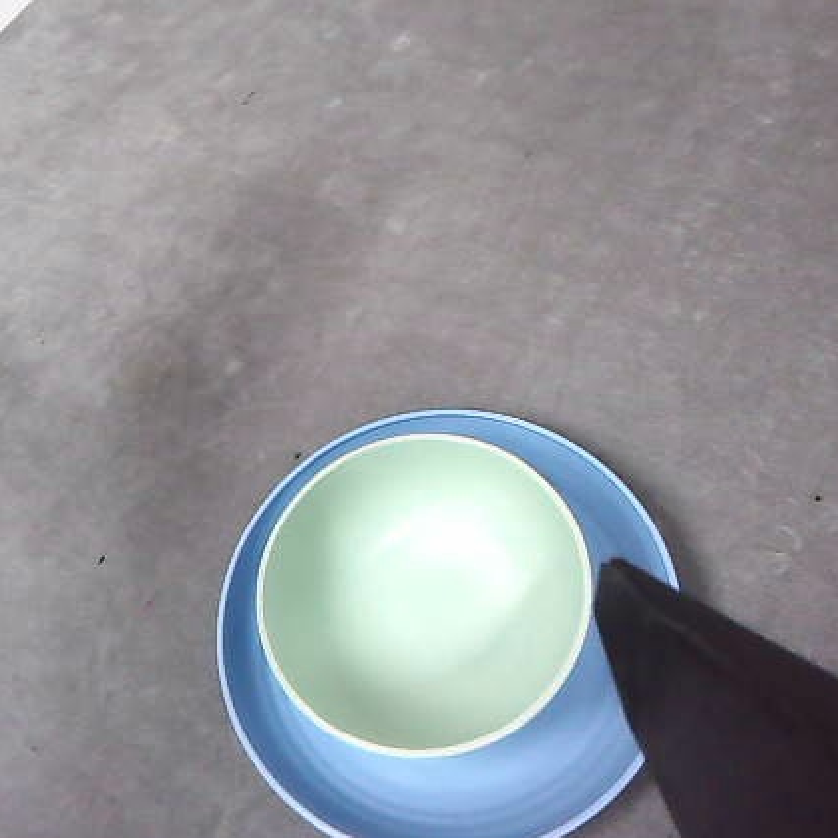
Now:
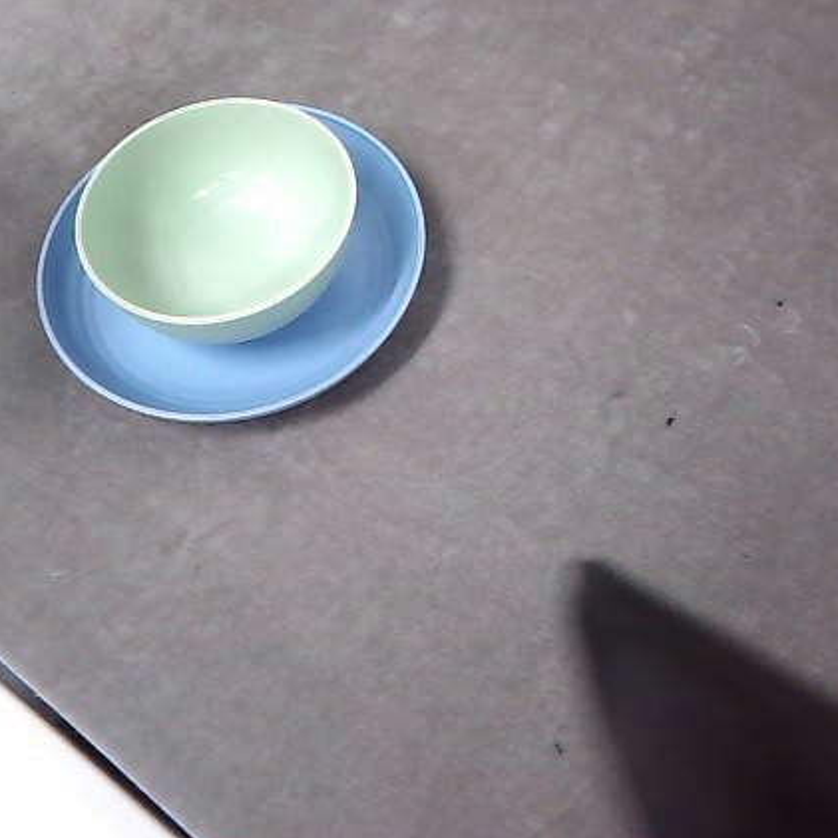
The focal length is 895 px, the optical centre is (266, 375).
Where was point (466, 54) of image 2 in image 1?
[462, 253]
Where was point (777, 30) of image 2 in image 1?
[777, 188]
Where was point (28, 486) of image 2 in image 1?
[68, 763]
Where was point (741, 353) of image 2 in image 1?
[784, 558]
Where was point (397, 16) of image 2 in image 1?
[391, 222]
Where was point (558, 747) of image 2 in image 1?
out of view
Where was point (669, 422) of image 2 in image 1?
hidden
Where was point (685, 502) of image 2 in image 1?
hidden
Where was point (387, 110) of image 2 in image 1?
[389, 320]
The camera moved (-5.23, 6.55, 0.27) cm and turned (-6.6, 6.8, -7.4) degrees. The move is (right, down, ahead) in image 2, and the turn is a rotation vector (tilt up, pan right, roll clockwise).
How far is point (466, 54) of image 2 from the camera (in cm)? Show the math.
Same point in image 1: (462, 253)
Lens distortion: small
Without the rotation = (462, 253) rotated by (6.6, -6.8, 7.4) degrees = (377, 169)
Disparity in y = 169 - 54 = 115 px
Pixels from centre = 169 - 375 = -206 px
Depth = (focal length * move down - pixels from centre * move ahead) / disparity = (895 * 6.55 - (-206) * 0.27) / 115 = (5862.25 - (-55.62)) / 115 = 5917.87 / 115 = 51.5 cm
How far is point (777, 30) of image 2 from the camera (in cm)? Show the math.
Same point in image 1: (777, 188)
Lens distortion: small
Without the rotation = (777, 188) rotated by (6.6, -6.8, 7.4) degrees = (681, 152)
Disparity in y = 152 - 30 = 122 px
Pixels from centre = 152 - 375 = -223 px
Depth = (focal length * move down - pixels from centre * move ahead) / disparity = (895 * 6.55 - (-223) * 0.27) / 122 = (5862.25 - (-60.21)) / 122 = 5922.46 / 122 = 48.5 cm
